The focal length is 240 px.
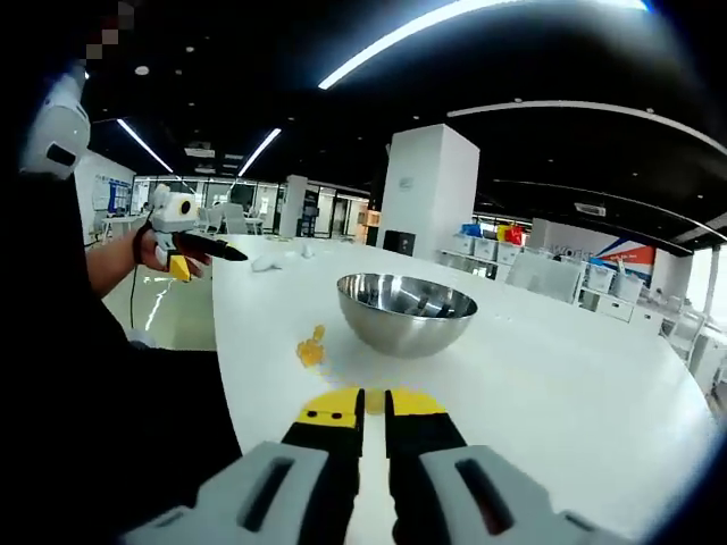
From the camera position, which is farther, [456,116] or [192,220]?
[456,116]

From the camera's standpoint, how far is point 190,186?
4988 mm

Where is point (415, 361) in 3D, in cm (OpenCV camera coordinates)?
(5.6, 12.4, 31.8)

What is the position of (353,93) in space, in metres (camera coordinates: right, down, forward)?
(-0.304, -2.513, 2.643)

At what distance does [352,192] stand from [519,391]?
19.166 ft

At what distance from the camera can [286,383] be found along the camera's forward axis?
23.1 centimetres

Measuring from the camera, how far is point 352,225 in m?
5.726

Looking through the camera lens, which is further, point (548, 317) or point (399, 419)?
point (548, 317)

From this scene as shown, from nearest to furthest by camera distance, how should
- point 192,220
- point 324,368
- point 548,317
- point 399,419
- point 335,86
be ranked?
point 399,419
point 324,368
point 192,220
point 548,317
point 335,86

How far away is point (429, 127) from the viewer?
2980 millimetres

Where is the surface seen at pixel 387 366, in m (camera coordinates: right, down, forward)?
(0.016, 0.122, 0.300)

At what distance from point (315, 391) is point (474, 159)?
411.3cm

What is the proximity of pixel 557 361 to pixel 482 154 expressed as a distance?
4660mm

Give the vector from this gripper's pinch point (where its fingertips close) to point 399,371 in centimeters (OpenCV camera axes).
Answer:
(1.9, 7.1, 16.1)

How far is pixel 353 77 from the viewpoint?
2252 millimetres

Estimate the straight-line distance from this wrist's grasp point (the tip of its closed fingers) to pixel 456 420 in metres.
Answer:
0.141

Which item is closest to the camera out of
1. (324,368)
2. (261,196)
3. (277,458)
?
(277,458)

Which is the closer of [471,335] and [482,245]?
[471,335]

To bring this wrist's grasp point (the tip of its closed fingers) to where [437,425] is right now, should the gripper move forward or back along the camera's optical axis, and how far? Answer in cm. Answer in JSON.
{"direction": "back", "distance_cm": 5.6}

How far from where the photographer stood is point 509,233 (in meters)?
2.276

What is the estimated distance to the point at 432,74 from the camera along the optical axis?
6.484 feet

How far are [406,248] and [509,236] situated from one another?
136.0cm

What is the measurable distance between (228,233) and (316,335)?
6.747ft

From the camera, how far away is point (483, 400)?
0.235 metres

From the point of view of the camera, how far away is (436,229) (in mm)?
3136

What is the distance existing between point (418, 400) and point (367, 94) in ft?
11.836

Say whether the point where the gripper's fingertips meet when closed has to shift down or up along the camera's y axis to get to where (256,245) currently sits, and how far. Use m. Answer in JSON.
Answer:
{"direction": "up", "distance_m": 0.201}
